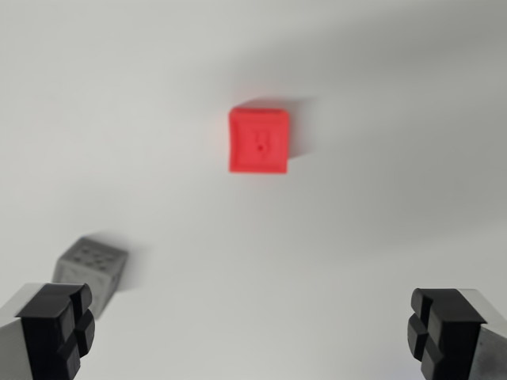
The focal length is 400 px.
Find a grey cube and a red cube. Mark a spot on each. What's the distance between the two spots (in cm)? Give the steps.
Grey cube: at (92, 263), depth ≈ 40.5 cm
Red cube: at (259, 130), depth ≈ 35.8 cm
Difference across the image ≈ 21.1 cm
Depth difference = 40.5 - 35.8 = 4.7 cm
Straight-line distance = √(difference across the image² + depth difference²) = √(21.1² + 4.7²) = 21.6 cm
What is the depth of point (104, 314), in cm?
46.6
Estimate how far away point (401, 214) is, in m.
0.431
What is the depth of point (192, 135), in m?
0.407
